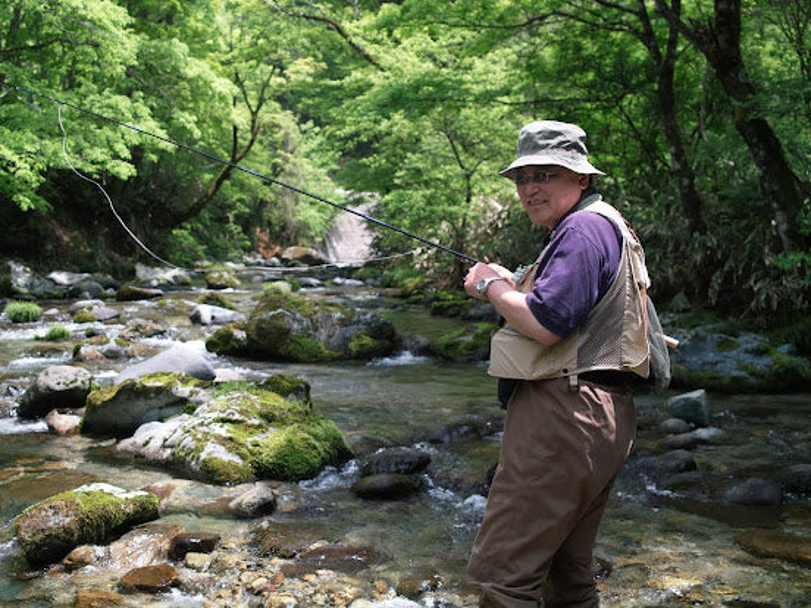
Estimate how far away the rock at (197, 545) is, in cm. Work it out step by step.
Edge pixels: (168, 549), (220, 537)
Physical size ≈ 30.2 cm
Size in pixels = √((220 − 168)² + (549 − 537)²) = 53 px
Focal length ≈ 730 px
Depth = focal length × physical size / size in pixels = 730 × 30.2 / 53 = 416.0 cm
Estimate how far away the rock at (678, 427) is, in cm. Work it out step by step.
Edge pixels: (659, 428), (691, 426)
Physical size ≈ 30.0 cm
Size in pixels = √((691 − 659)² + (428 − 426)²) = 32 px
Depth = focal length × physical size / size in pixels = 730 × 30.0 / 32 = 684.4 cm
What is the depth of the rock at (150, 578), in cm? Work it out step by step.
Edge pixels: (118, 583), (179, 575)
Physical size ≈ 31.3 cm
Size in pixels = √((179 − 118)² + (583 − 575)²) = 62 px
Depth = focal length × physical size / size in pixels = 730 × 31.3 / 62 = 368.5 cm
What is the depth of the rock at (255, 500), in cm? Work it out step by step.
Edge pixels: (228, 503), (277, 503)
Physical size ≈ 31.8 cm
Size in pixels = 277 − 228 = 49 px
Depth = focal length × physical size / size in pixels = 730 × 31.8 / 49 = 473.8 cm
